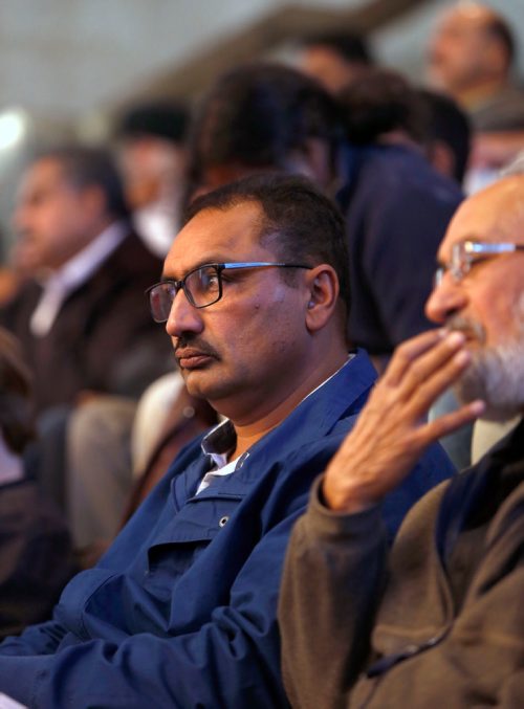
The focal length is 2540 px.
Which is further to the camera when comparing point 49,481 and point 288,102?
point 49,481

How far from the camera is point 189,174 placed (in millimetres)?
6859

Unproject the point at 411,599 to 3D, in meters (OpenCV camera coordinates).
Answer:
(0.20, 0.32, 3.35)

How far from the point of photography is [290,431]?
13.7ft

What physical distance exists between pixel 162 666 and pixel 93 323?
18.1 feet

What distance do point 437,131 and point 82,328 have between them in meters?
1.79

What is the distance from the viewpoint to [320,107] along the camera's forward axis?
6.66 metres

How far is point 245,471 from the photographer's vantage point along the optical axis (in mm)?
4133

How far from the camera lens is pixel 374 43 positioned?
13328 mm

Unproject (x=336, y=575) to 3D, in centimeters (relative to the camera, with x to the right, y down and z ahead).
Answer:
(10, 28, 327)

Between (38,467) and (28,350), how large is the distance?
5.15 feet

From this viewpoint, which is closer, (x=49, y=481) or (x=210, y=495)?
(x=210, y=495)

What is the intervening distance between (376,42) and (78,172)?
381 centimetres

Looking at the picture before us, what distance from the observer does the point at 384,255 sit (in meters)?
6.21

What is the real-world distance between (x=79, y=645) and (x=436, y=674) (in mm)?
929

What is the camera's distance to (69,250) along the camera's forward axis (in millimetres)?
9641

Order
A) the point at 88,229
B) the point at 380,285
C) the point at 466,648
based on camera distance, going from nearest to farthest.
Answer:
the point at 466,648 → the point at 380,285 → the point at 88,229

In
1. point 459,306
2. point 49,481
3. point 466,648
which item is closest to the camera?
point 466,648

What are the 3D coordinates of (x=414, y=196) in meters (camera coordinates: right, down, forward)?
(0.38, -0.39, 6.32)

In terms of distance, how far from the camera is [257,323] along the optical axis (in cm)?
436

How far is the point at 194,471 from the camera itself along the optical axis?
180 inches

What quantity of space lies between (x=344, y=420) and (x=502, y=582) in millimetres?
1099

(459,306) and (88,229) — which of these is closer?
(459,306)
